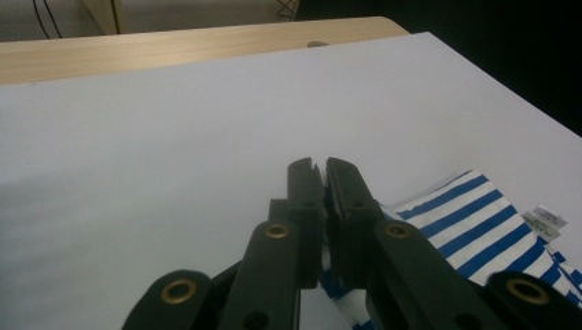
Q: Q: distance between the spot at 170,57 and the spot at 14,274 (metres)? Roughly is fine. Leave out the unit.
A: 0.27
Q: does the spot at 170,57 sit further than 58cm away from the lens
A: no
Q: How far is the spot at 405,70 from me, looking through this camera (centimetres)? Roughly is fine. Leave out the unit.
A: 42
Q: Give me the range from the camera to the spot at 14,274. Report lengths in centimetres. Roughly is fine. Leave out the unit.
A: 17
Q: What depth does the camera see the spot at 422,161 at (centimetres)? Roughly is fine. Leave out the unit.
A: 31
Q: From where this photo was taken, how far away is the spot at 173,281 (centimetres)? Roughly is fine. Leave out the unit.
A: 6
